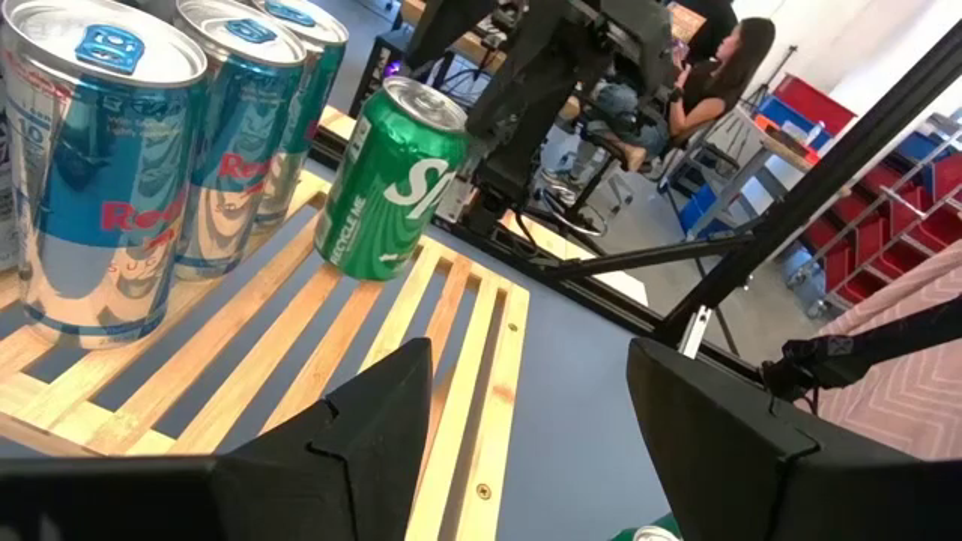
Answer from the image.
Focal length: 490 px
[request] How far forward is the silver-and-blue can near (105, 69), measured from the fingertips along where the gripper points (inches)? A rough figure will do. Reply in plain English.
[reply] The fingertips would come level with the silver-and-blue can near (105, 69) after a forward move of 2 in.
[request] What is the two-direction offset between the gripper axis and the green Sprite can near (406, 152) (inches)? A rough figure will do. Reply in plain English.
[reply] To center the green Sprite can near (406, 152) on the tool axis, the gripper moves 2 in left and 1 in up.
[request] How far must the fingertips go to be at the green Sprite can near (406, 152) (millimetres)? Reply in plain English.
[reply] From the end effector fingertips to the green Sprite can near (406, 152) it is 179 mm.
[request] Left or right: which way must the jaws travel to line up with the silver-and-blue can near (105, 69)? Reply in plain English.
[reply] To bring the tool in line with the silver-and-blue can near (105, 69), nudge it left.
